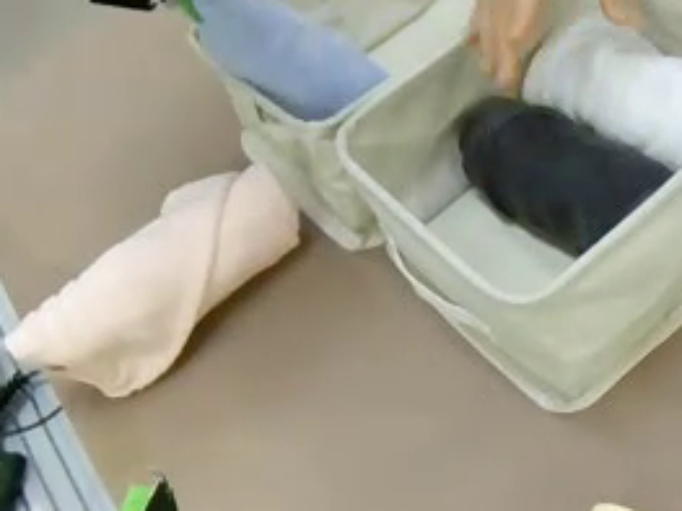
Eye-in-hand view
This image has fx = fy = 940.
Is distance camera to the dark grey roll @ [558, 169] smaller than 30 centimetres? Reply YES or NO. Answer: NO
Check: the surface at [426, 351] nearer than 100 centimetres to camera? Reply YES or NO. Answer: YES
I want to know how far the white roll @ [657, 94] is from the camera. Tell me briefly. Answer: Approximately 62.8 centimetres.
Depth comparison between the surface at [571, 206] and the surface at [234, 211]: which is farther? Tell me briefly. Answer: the surface at [234, 211]
